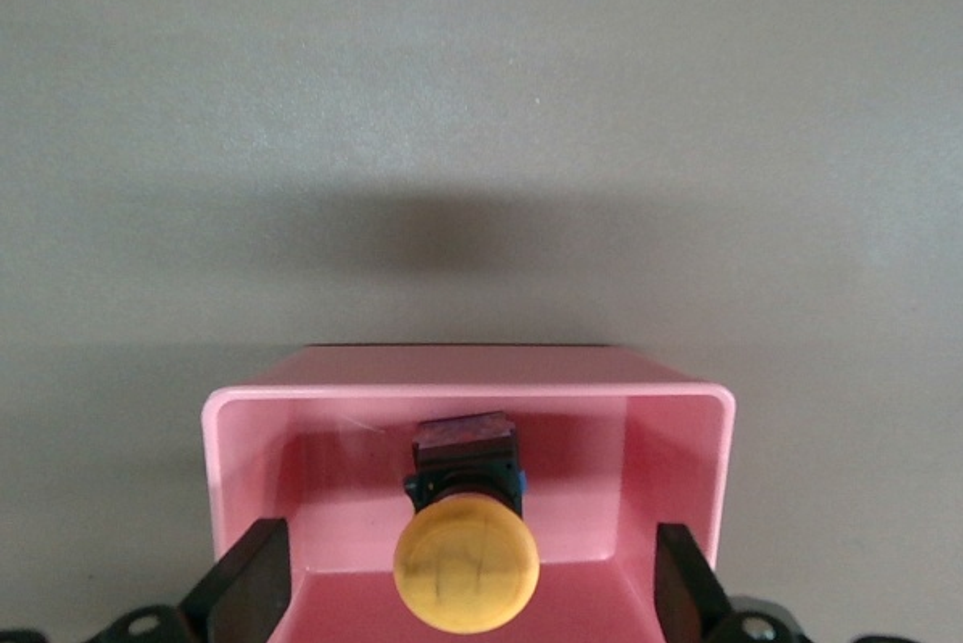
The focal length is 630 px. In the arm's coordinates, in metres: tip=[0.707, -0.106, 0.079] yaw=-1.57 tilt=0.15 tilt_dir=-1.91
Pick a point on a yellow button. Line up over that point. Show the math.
Yellow button: at (464, 564)
Where the gripper would land: (478, 538)
Gap right in the picture ~ -0.004 m
Gap up in the picture ~ -0.006 m
Picture right, in the arm's axes = (cos(yaw), sin(yaw)) = (cos(-1.57), sin(-1.57)) = (0.001, -1.000)
Picture up, in the arm's axes = (-sin(yaw), cos(yaw)) = (1.000, 0.001)
Move = gap right * picture right + gap up * picture up = -0.004 * (0.001, -1.000) + (-0.006) * (1.000, 0.001) = (-0.006, 0.004) m
New position = tip + move = (0.707, -0.106) + (-0.006, 0.004) = (0.701, -0.102) m
Length of the move = sqrt((-0.006)**2 + 0.004**2) = 0.007 m
Lined up before moving (within 0.02 m)? 0.007 < 0.02, so yes
